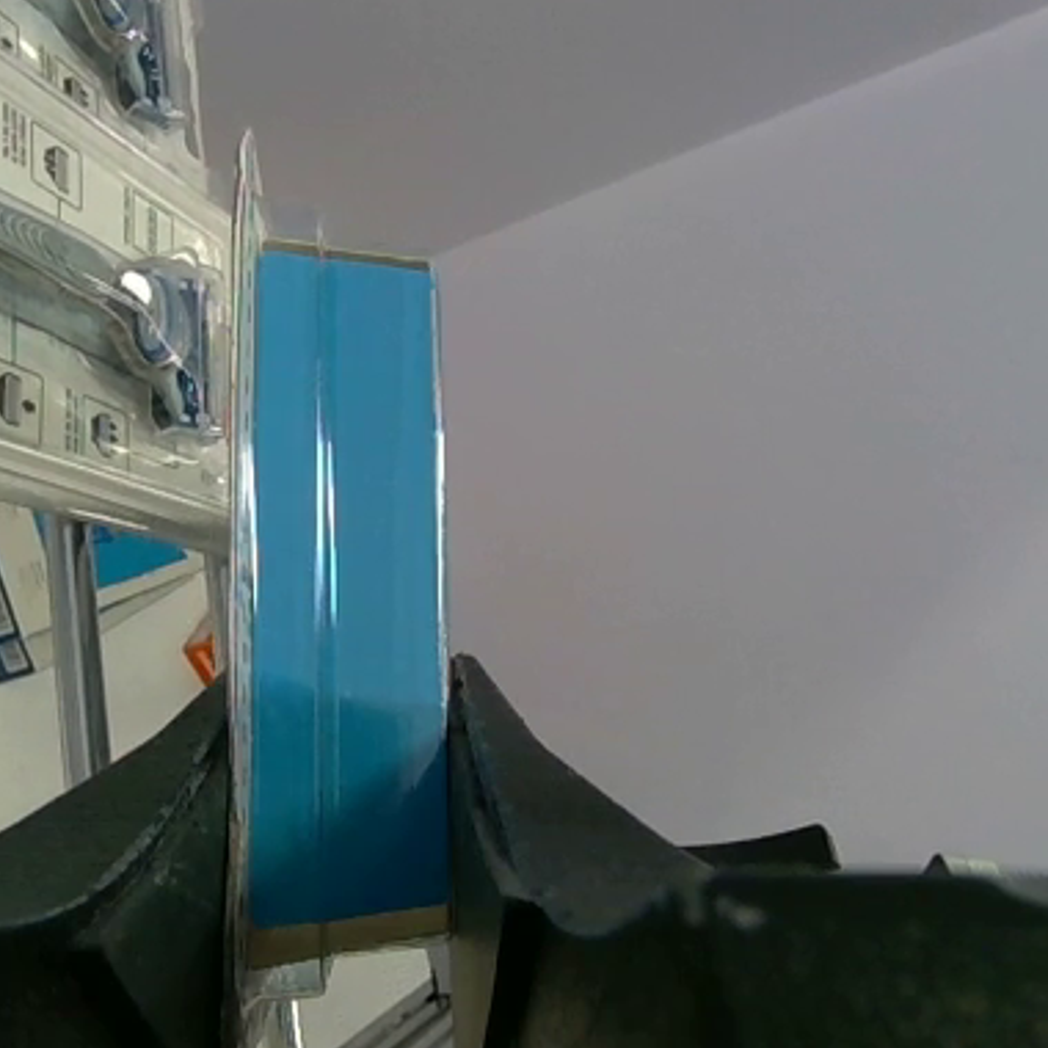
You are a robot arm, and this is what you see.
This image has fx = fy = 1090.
Which vertical edge of the frame is not the closest one to the blister pack, left or right? Right
Which half of the frame is the worse place to drop a tool that must not touch the blister pack, left or right? Left
